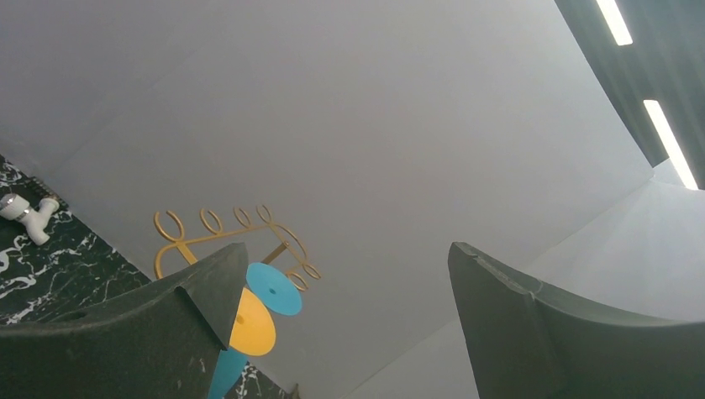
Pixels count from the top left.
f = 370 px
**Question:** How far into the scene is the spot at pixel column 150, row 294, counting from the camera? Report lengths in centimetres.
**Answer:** 8.9

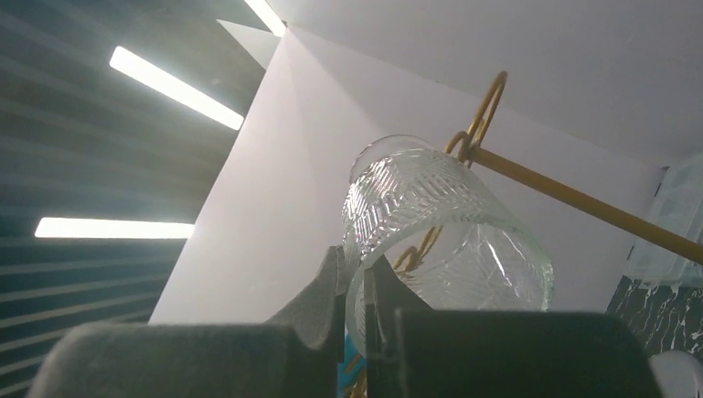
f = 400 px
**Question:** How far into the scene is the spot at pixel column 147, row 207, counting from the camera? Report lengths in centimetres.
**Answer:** 268.1

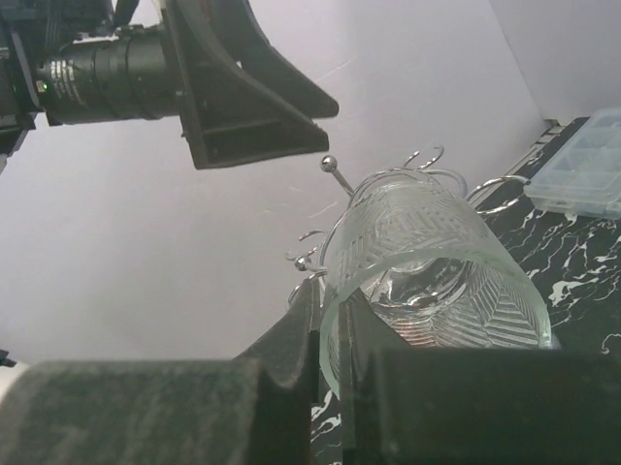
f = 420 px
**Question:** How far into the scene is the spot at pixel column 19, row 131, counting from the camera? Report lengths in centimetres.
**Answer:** 31.7

